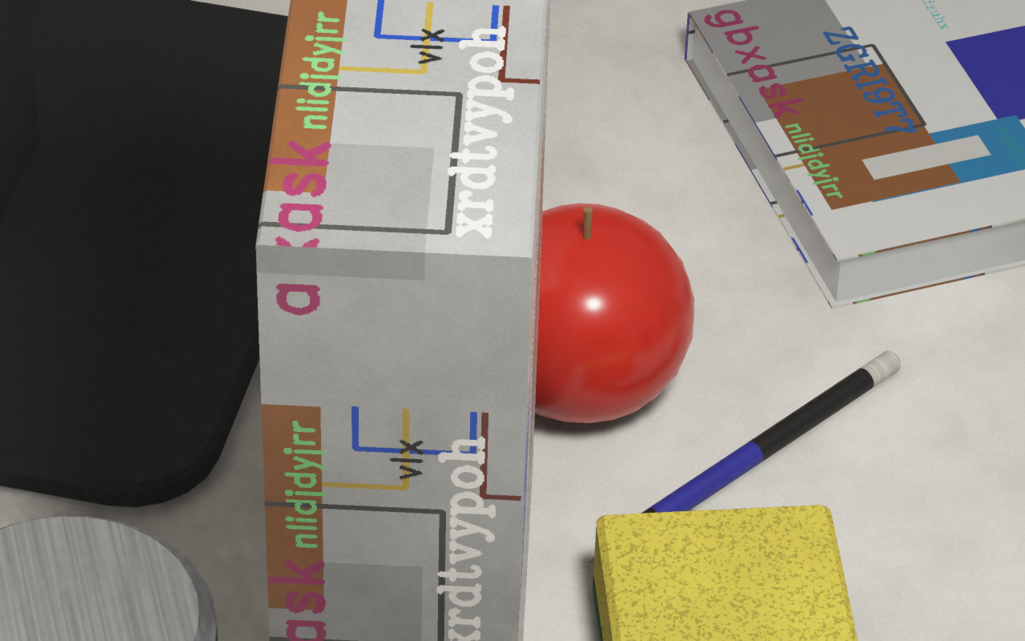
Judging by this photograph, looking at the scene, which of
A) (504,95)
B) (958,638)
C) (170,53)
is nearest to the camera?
(504,95)

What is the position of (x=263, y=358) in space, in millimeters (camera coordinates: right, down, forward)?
(-56, 9, 819)

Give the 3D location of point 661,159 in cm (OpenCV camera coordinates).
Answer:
(4.7, -5.1, 115.9)

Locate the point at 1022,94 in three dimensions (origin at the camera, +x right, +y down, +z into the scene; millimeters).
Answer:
(161, -71, 1154)

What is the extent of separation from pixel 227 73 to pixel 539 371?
189 mm

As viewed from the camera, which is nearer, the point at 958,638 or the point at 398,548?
the point at 398,548

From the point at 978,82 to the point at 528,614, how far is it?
0.256 metres

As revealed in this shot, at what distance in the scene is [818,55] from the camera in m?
1.166

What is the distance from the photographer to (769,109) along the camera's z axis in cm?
114.6

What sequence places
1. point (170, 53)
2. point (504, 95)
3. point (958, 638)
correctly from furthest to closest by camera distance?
1. point (170, 53)
2. point (958, 638)
3. point (504, 95)

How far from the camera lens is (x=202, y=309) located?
1089 mm

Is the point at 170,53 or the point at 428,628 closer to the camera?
the point at 428,628

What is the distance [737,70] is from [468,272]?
377 mm

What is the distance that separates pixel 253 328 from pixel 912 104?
0.736 feet

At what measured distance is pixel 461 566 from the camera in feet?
2.831

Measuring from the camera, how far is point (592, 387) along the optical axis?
1038 mm

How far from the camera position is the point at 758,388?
3.558ft

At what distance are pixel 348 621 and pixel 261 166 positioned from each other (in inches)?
11.36

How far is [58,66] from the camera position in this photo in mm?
1170

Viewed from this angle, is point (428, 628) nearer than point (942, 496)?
Yes

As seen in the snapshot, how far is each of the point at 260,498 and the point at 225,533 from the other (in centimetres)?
1.7

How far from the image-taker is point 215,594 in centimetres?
102.0

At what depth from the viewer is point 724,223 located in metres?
1.137
